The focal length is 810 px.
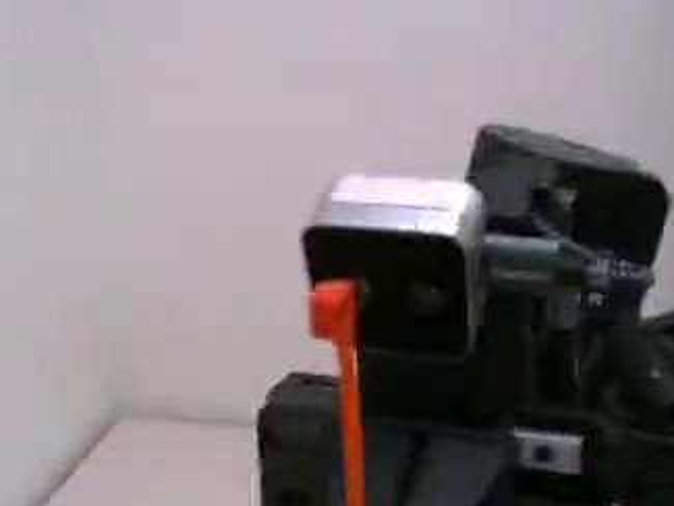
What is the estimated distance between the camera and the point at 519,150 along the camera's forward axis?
26.8cm

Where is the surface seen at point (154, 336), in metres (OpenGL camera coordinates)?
(-0.232, -0.108, -1.048)

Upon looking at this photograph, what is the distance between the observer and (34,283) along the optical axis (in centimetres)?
89.6

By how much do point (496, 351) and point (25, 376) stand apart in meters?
0.78

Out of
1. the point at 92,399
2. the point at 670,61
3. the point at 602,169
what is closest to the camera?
the point at 602,169

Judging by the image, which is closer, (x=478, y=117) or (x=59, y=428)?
(x=478, y=117)

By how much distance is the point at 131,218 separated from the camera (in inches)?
39.40

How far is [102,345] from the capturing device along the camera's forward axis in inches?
41.61

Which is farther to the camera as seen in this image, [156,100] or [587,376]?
[156,100]

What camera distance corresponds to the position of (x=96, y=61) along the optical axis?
948 mm

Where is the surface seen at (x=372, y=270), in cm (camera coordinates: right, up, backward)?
(0.9, -0.4, -19.6)

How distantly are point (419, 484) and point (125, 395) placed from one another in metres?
0.95

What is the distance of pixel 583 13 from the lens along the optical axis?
0.83 meters

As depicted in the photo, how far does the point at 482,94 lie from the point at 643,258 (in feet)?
2.03

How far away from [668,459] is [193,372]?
84.0 centimetres

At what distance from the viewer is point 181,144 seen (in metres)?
0.96

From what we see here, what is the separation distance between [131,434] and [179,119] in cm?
40.5

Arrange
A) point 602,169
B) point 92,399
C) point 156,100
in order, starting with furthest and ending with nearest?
point 92,399 → point 156,100 → point 602,169

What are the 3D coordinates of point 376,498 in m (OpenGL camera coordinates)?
(0.009, -0.058, -0.190)

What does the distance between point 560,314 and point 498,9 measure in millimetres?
662

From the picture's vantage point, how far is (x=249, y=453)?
1006 mm

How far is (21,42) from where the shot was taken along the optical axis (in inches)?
33.74

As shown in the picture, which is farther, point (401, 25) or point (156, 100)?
point (156, 100)
